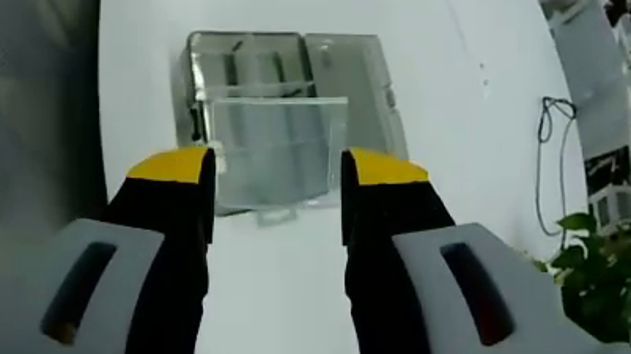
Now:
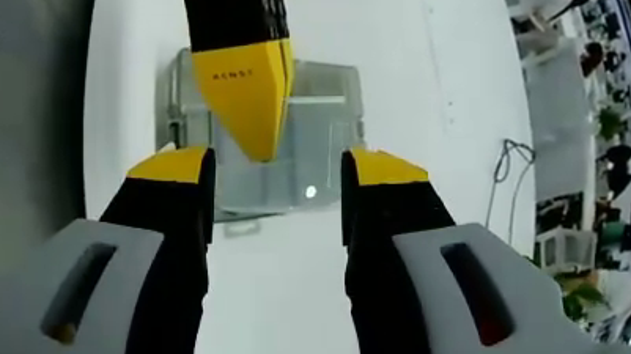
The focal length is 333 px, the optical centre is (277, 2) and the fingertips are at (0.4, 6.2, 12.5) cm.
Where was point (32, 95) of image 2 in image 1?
[45, 98]
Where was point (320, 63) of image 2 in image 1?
[339, 35]
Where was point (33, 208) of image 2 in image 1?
[51, 213]
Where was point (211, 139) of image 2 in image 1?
[234, 125]
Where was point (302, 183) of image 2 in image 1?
[332, 169]
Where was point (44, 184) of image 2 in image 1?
[62, 189]
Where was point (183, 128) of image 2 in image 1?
[200, 115]
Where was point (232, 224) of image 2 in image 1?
[264, 212]
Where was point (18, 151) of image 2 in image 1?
[32, 155]
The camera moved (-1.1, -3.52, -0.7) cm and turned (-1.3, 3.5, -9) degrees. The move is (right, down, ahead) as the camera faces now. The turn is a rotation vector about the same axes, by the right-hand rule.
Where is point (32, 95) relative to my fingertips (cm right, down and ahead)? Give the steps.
Match in image 1: (45, 98)
Lens distortion: too large to triangulate
Depth by eye ≈ 22.1 cm
Right of the camera ≈ -21.1 cm
Down from the camera ≈ 8.0 cm
Offset = (right, down, depth) − fingertips = (-21.1, 8.0, 22.1) − (0.4, 6.2, 12.5) = (-21.5, 1.8, 9.6) cm
Would closing now pinch that exact spot? no
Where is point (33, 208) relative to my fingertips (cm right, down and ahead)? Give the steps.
Match in image 1: (51, 213)
Lens distortion: too large to triangulate
Depth by eye ≈ 17.4 cm
Right of the camera ≈ -19.7 cm
Down from the camera ≈ 16.6 cm
Offset = (right, down, depth) − fingertips = (-19.7, 16.6, 17.4) − (0.4, 6.2, 12.5) = (-20.1, 10.4, 4.9) cm
Would closing now pinch that exact spot? no
